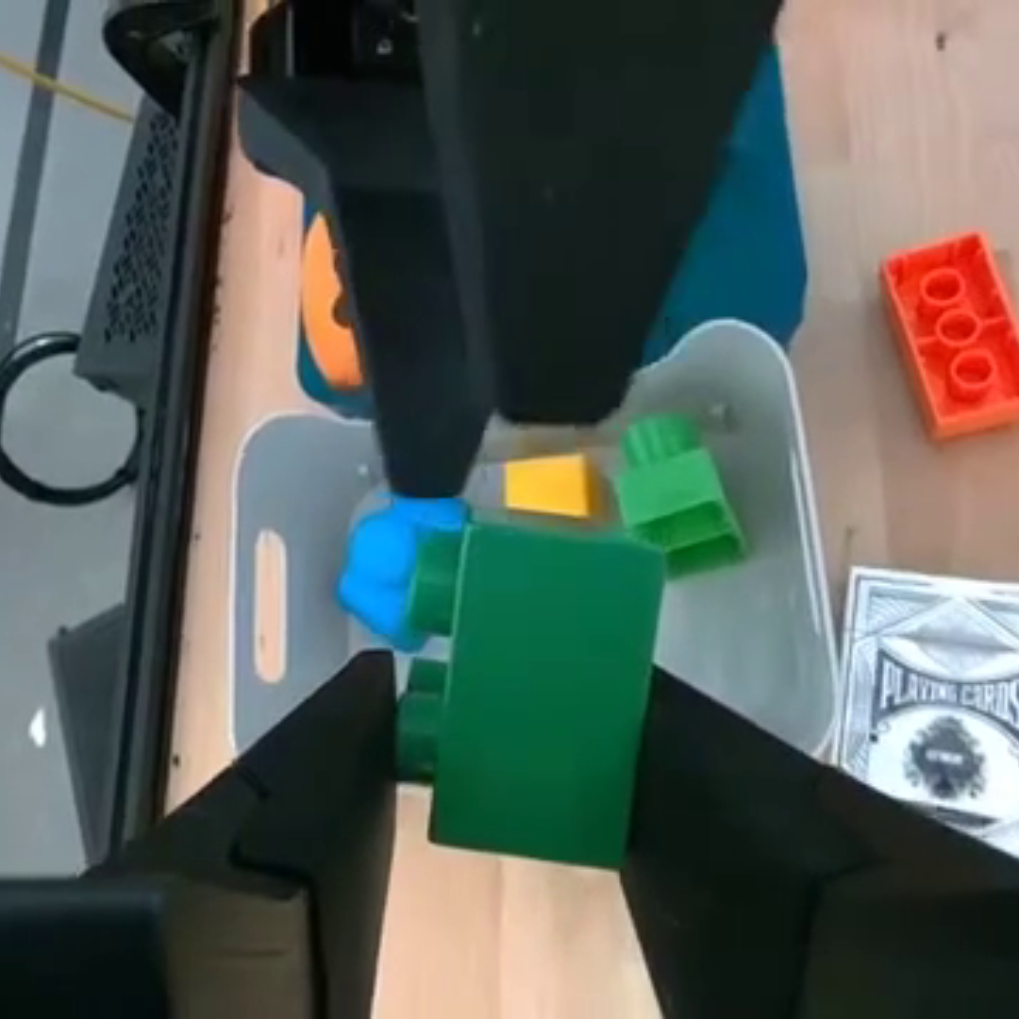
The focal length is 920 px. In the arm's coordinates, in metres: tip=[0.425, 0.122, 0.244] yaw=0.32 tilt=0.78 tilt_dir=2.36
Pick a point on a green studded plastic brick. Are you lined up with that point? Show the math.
Green studded plastic brick: pixel (542, 694)
Going straight down, the gripper lands at: (485, 678)
Error right in the image ≈ 0.013 m
Error up in the image ≈ -0.005 m
Image right, in the arm's axes = (cos(yaw), sin(yaw)) = (cos(0.32), sin(0.32)) = (0.949, 0.315)
Image up, in the arm's axes = (-sin(yaw), cos(yaw)) = (-0.315, 0.949)
Move = error right × image right + error up × image up = 0.013 × (0.949, 0.315) + (-0.005) × (-0.315, 0.949) = (0.014, -0.001) m
New position = tip + move = (0.425, 0.122) + (0.014, -0.001) = (0.439, 0.121) m
Distance to move = √(0.014² + (-0.001)²) = 0.014 m
Lined up (within 0.02 m)? 0.014 < 0.02, so yes
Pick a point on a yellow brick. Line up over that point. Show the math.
Yellow brick: pixel (550, 488)
Going straight down, the gripper lands at: (485, 678)
Error right in the image ≈ -0.045 m, ignoring height (the point only appears right of the landing spot because of the viewpoint)
Error up in the image ≈ 0.103 m
Image right, in the arm's axes = (cos(yaw), sin(yaw)) = (cos(0.32), sin(0.32)) = (0.949, 0.315)
Image up, in the arm's axes = (-sin(yaw), cos(yaw)) = (-0.315, 0.949)
Move = error right × image right + error up × image up = -0.045 × (0.949, 0.315) + 0.103 × (-0.315, 0.949) = (-0.075, 0.084) m
New position = tip + move = (0.425, 0.122) + (-0.075, 0.084) = (0.350, 0.206) m
Distance to move = √((-0.075)² + 0.084²) = 0.113 m
Lined up before the move (within 0.02 m)? 0.113 ≥ 0.02, so no
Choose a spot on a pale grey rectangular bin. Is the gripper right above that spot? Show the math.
Pale grey rectangular bin: pixel (768, 612)
Going straight down, the gripper lands at: (485, 678)
Error right in the image ≈ 0.023 m
Error up in the image ≈ 0.057 m
Image right, in the arm's axes = (cos(yaw), sin(yaw)) = (cos(0.32), sin(0.32)) = (0.949, 0.315)
Image up, in the arm's axes = (-sin(yaw), cos(yaw)) = (-0.315, 0.949)
Move = error right × image right + error up × image up = 0.023 × (0.949, 0.315) + 0.057 × (-0.315, 0.949) = (0.004, 0.061) m
New position = tip + move = (0.425, 0.122) + (0.004, 0.061) = (0.429, 0.183) m
Distance to move = √(0.004² + 0.061²) = 0.061 m
Lined up (within 0.02 m)? 0.061 ≥ 0.02, so no
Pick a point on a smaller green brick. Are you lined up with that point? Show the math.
Smaller green brick: pixel (683, 496)
Going straight down, the gripper lands at: (485, 678)
Error right in the image ≈ 0.006 m
Error up in the image ≈ 0.081 m
Image right, in the arm's axes = (cos(yaw), sin(yaw)) = (cos(0.32), sin(0.32)) = (0.949, 0.315)
Image up, in the arm's axes = (-sin(yaw), cos(yaw)) = (-0.315, 0.949)
Move = error right × image right + error up × image up = 0.006 × (0.949, 0.315) + 0.081 × (-0.315, 0.949) = (-0.020, 0.079) m
New position = tip + move = (0.425, 0.122) + (-0.020, 0.079) = (0.405, 0.201) m
Distance to move = √((-0.020)² + 0.079²) = 0.081 m
Lined up (within 0.02 m)? 0.081 ≥ 0.02, so no
